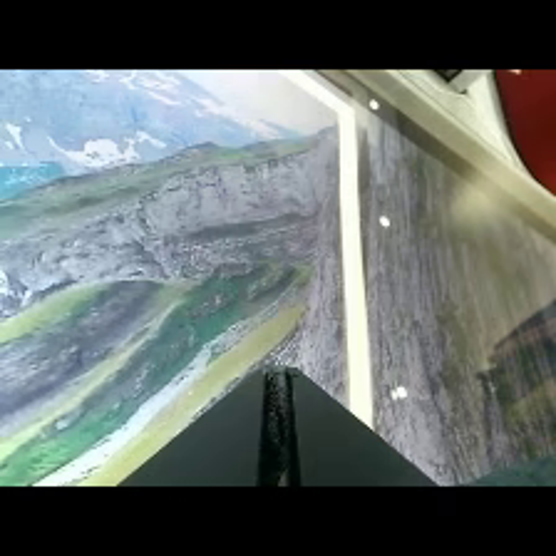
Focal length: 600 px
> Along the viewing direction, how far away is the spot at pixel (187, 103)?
Approximately 0.538 meters
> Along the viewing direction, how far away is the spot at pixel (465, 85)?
Approximately 0.985 meters
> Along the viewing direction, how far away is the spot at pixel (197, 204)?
Approximately 0.491 meters
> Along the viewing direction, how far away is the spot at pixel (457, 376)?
Approximately 0.641 meters
